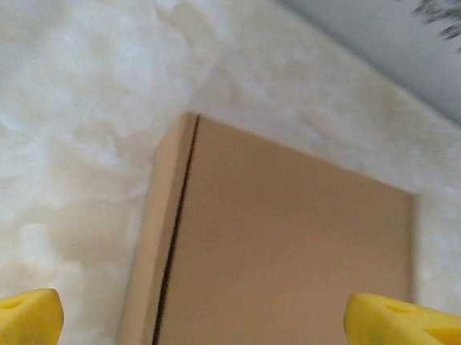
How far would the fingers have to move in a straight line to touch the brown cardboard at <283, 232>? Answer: 2.5 in.
